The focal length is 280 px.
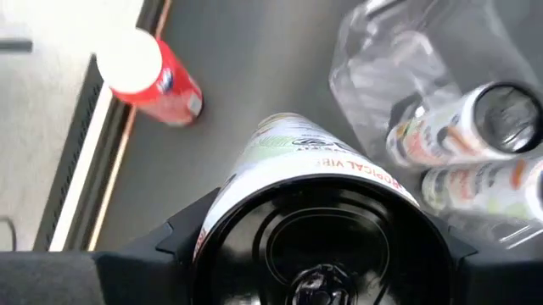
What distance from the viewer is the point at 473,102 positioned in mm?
196

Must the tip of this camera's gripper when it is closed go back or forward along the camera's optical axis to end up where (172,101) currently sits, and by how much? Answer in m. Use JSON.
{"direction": "forward", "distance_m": 0.160}

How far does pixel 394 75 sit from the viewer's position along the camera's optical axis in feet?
1.195

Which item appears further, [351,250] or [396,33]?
[396,33]

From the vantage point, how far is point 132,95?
233mm

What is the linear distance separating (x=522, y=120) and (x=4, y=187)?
167.0cm

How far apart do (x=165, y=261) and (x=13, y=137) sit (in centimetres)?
160.8

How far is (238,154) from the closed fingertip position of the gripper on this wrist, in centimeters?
24.9

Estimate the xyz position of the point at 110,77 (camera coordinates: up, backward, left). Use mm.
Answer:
(66, -230, 138)

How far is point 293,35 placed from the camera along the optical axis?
37.1 cm

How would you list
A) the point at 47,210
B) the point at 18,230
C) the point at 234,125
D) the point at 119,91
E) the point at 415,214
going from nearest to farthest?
the point at 415,214, the point at 119,91, the point at 234,125, the point at 47,210, the point at 18,230

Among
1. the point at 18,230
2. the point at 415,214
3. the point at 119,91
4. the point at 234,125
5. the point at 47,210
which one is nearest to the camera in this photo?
the point at 415,214

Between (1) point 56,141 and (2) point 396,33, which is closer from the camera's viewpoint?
(2) point 396,33

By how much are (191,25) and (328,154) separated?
376 mm

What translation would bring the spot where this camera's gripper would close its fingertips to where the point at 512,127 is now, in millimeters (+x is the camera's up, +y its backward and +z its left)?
(39, -84, -159)

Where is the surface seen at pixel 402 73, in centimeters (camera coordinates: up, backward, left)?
(11.0, -36.5, -17.1)

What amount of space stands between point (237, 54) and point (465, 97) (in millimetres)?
268

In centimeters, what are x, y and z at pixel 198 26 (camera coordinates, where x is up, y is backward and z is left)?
(17.6, -37.2, 10.3)

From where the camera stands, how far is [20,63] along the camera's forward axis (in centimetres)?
123.5

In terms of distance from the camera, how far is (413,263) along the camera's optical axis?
56 millimetres

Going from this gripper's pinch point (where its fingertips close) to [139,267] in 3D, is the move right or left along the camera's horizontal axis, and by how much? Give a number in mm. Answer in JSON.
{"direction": "left", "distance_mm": 27}

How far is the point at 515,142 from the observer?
192 millimetres

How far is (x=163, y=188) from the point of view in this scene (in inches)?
13.65

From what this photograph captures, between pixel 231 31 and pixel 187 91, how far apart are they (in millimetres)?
133

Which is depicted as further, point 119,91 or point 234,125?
point 234,125

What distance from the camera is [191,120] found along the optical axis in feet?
1.130

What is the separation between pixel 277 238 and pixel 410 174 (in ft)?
1.082
